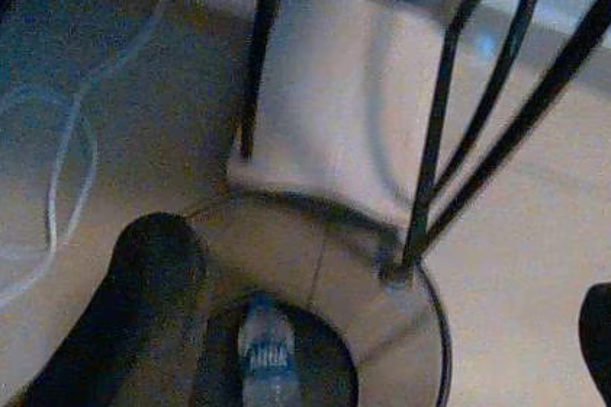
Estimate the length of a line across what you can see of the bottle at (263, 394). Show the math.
True size: about 5.1 cm
Edges: (244, 396), (297, 391)
Size in pixels = sqrt((297 - 244)^2 + (396 - 391)^2) = 53 px
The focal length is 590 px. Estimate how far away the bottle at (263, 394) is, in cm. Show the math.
Depth = focal length * true size / size in pixels = 590 * 5.1 / 53 = 56.8 cm
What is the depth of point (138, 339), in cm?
7.0
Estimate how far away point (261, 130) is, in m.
0.678
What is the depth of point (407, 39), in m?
0.756
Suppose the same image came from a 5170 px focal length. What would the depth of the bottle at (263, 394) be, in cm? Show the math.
Depth = focal length * true size / size in pixels = 5170 * 5.1 / 53 = 497.5 cm
